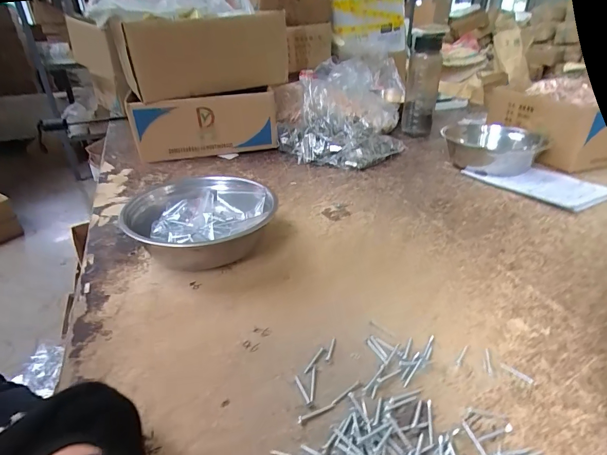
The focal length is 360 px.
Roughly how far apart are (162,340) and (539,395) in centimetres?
35.8

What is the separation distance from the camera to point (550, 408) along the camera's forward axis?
1.016 feet

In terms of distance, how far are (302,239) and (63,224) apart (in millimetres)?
2184

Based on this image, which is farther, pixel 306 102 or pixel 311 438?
pixel 306 102

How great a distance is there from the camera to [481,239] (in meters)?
0.542

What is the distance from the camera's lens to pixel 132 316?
0.399 m

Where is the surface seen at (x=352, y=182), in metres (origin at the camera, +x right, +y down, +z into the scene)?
(0.097, -0.089, 0.720)

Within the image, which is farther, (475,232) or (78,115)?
(78,115)

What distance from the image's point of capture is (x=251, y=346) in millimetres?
366

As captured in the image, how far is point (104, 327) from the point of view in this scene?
386mm

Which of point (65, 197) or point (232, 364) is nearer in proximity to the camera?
point (232, 364)

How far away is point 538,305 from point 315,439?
306 millimetres

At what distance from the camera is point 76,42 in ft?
4.273

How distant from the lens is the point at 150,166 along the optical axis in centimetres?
78.5

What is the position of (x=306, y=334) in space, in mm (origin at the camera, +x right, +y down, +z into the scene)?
(3, 110, 373)

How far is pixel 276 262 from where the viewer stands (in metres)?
0.483

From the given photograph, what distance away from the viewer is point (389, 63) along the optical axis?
150.1 centimetres

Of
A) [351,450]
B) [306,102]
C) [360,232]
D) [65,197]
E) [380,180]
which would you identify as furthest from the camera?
[65,197]

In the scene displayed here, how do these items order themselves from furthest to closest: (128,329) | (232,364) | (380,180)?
(380,180)
(128,329)
(232,364)

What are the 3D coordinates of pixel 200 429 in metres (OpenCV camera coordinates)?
(-0.083, 0.163, 0.292)

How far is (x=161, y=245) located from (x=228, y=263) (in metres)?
0.092

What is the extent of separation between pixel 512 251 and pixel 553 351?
0.589ft

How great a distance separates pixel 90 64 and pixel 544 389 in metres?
1.476
